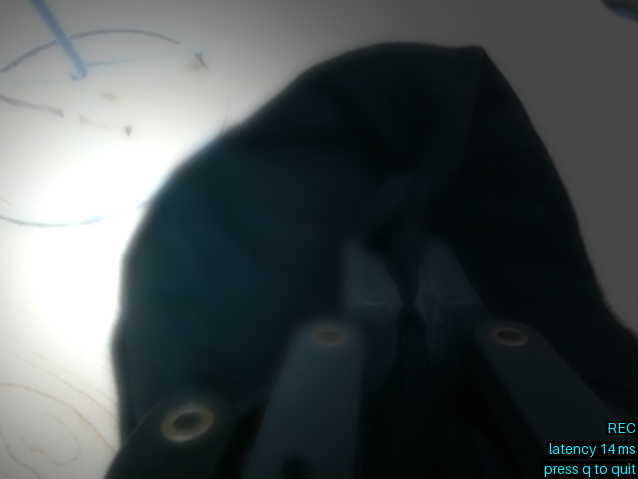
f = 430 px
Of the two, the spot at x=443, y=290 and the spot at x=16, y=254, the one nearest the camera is the spot at x=443, y=290.
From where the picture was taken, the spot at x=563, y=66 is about 243mm away.
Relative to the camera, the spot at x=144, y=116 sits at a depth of 234mm.
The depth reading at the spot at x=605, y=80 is 236mm.
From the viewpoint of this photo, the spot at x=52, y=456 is 159mm away.
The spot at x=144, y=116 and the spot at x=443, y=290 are 205mm apart.
